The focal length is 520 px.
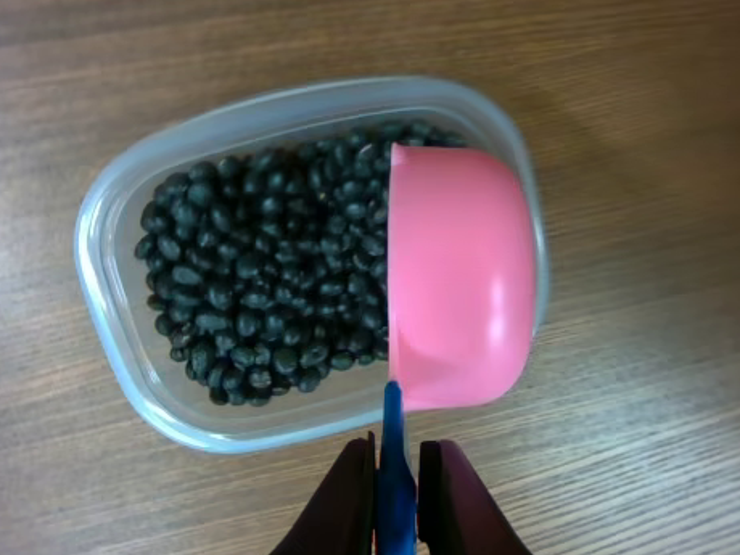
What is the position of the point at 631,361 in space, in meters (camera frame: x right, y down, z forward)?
(0.150, 0.048, 0.289)

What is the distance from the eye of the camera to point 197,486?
0.272 metres

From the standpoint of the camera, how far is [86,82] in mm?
232

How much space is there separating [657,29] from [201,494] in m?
0.335

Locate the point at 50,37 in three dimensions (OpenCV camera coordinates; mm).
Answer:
(-134, -101, 227)

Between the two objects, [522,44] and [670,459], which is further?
[670,459]

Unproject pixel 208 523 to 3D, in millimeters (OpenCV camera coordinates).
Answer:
(-83, 128, 277)

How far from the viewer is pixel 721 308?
29.0 cm

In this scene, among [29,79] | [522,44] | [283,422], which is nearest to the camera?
[283,422]

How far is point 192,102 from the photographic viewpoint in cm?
23.8

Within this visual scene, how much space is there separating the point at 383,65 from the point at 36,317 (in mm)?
198

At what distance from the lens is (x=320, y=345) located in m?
0.214

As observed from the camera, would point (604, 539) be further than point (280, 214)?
Yes

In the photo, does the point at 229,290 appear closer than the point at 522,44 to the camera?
Yes

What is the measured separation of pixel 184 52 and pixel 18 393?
175mm

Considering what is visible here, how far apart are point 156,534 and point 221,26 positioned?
25.0 cm

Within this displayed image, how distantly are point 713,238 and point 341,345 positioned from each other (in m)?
0.222

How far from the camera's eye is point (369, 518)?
78 mm

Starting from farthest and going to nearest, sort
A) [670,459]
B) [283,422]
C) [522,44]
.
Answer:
[670,459] > [522,44] > [283,422]

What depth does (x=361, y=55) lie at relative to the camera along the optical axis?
0.242 meters

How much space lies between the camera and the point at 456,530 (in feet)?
0.206

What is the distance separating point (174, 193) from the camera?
19.1 centimetres

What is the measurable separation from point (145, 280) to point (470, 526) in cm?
16.9
